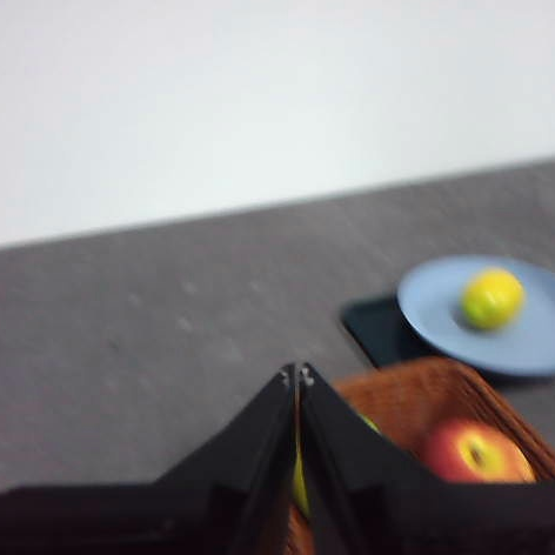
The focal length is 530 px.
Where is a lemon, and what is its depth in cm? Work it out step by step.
Location: (493, 296)
Edge pixels: (469, 323), (514, 278)
Size in pixels = √((514 - 469)² + (323 - 278)²) = 64 px
Real size ≈ 6.5 cm
Depth = focal length · real size / size in pixels = 530 · 6.5 / 64 = 53.8 cm
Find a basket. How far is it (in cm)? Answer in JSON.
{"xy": [406, 395], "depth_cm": 43.3}
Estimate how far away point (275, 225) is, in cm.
79.3
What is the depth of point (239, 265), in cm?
69.9
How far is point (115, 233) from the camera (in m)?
0.78
